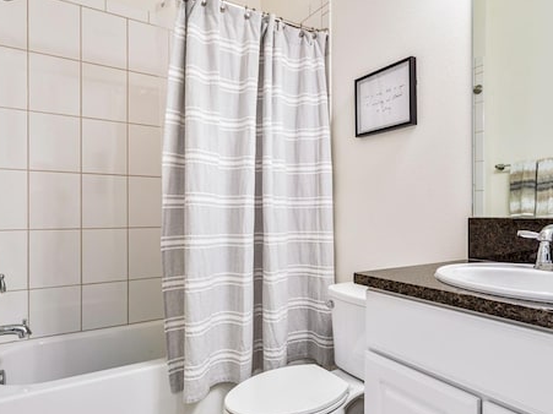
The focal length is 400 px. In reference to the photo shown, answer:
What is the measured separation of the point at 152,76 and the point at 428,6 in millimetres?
1559

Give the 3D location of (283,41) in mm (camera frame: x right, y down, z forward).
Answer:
(39, -764, 1829)

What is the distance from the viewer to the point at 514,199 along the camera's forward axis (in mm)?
1183

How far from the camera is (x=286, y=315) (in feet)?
5.90

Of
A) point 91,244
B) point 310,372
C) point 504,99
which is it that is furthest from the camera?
point 91,244

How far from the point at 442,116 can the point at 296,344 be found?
1182mm

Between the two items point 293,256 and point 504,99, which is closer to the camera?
point 504,99

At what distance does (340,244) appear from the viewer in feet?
6.23

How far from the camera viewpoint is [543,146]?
111 centimetres

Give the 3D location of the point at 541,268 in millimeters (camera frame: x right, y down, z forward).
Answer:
(681, 159, 965)

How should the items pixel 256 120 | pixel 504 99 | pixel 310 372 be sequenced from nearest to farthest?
pixel 504 99
pixel 310 372
pixel 256 120

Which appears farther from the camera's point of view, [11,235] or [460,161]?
[11,235]

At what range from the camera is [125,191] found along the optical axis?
2.28 meters

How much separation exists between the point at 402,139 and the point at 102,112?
1.59 m

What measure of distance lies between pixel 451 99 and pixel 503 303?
0.89 m

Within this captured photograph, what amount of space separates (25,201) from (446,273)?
197 cm

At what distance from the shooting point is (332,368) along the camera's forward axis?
72.6 inches

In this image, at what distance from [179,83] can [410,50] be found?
36.2 inches

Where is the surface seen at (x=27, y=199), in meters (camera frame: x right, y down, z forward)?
(-1.19, -0.04, 2.06)

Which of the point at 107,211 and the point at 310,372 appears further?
the point at 107,211

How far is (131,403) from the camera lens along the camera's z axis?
161cm

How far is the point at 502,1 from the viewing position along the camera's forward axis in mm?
1222

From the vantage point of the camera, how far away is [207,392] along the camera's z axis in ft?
5.43
